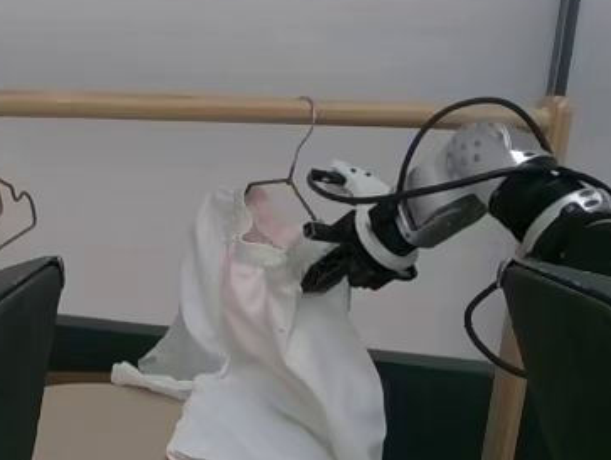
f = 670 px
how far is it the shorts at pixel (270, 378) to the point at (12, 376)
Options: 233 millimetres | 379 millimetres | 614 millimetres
614 millimetres
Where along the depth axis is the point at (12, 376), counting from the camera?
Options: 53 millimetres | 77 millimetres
77 millimetres
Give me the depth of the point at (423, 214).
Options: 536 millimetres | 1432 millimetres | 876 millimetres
536 millimetres
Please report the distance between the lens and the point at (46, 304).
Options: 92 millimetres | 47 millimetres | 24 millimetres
92 millimetres
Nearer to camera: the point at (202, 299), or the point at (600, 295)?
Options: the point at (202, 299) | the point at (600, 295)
the point at (600, 295)
